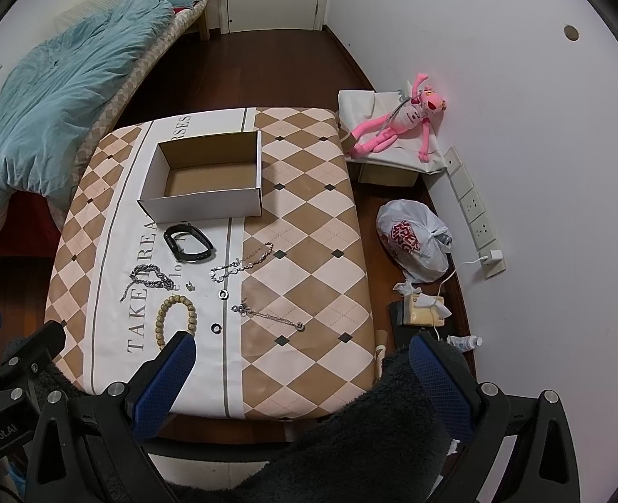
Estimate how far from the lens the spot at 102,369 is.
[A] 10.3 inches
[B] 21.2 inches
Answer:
A
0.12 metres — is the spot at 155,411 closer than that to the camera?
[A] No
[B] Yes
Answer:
B
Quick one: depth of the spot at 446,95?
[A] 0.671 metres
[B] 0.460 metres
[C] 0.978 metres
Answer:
A
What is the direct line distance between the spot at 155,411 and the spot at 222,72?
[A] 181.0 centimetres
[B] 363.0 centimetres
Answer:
A
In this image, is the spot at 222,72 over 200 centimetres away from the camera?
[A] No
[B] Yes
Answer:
A
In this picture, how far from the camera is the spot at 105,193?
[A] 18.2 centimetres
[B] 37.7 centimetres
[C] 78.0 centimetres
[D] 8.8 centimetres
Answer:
B
